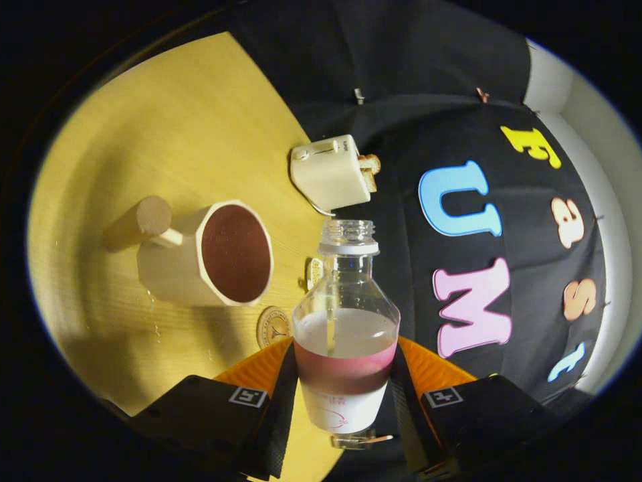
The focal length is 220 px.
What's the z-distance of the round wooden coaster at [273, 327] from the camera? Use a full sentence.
The camera sees the round wooden coaster at [273, 327] at a depth of 0.275 metres.
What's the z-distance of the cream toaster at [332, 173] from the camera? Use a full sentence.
The camera sees the cream toaster at [332, 173] at a depth of 0.456 metres.
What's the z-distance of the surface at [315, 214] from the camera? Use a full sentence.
The camera sees the surface at [315, 214] at a depth of 0.612 metres.
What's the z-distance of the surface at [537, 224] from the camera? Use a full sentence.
The camera sees the surface at [537, 224] at a depth of 0.531 metres.
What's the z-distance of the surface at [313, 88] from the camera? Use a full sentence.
The camera sees the surface at [313, 88] at a depth of 0.774 metres.
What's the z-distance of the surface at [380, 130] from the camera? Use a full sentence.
The camera sees the surface at [380, 130] at a depth of 0.861 metres.
